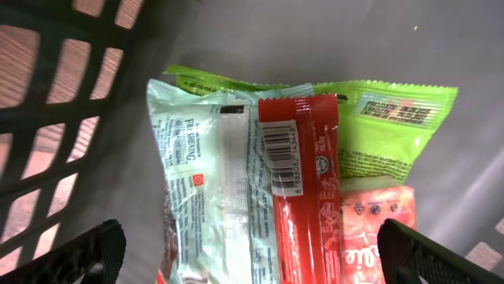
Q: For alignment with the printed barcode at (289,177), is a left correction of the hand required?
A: No
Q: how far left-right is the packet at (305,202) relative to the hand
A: Around 2.4 centimeters right.
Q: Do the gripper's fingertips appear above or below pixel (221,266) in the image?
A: The gripper's fingertips appear above pixel (221,266) in the image.
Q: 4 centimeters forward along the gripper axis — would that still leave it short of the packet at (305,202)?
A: No
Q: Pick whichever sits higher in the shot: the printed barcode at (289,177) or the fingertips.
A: In the shot, the printed barcode at (289,177) appears higher than the fingertips.
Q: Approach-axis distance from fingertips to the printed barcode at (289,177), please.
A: 2.3 centimeters ahead.
